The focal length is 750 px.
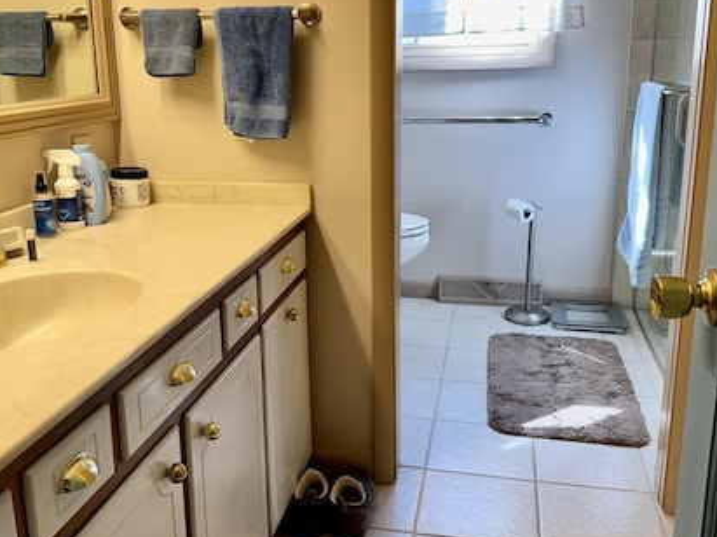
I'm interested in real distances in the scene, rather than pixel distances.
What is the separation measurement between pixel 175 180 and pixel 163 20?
0.43 m

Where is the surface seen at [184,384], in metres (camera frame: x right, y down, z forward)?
(-0.29, 0.19, 1.26)

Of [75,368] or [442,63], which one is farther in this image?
[442,63]

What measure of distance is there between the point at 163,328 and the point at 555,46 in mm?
2725

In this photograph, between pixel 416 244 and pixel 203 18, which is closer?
pixel 203 18

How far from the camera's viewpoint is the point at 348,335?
82.3 inches

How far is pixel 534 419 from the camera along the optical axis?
8.51 ft

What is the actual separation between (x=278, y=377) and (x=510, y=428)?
3.40 ft

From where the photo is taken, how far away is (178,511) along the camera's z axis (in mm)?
1270

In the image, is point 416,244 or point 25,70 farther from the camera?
point 416,244

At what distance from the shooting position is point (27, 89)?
171 centimetres

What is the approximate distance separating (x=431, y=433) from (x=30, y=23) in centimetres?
170

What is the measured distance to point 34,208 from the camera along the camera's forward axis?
1660 millimetres

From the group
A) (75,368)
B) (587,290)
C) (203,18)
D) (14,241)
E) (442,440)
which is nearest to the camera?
(75,368)

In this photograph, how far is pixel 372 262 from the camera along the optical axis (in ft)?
6.62

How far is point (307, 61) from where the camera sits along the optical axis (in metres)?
1.90

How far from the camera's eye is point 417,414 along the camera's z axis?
2.64 meters

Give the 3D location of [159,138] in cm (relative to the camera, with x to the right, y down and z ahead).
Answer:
(-54, -36, 203)

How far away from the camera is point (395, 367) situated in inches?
83.3

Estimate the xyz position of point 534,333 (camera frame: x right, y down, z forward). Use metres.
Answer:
(0.77, 0.28, 3.34)

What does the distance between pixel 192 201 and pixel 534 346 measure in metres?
1.74

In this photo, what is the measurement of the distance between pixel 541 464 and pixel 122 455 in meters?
1.57

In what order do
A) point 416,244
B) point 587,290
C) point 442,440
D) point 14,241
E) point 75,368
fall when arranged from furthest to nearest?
1. point 587,290
2. point 416,244
3. point 442,440
4. point 14,241
5. point 75,368
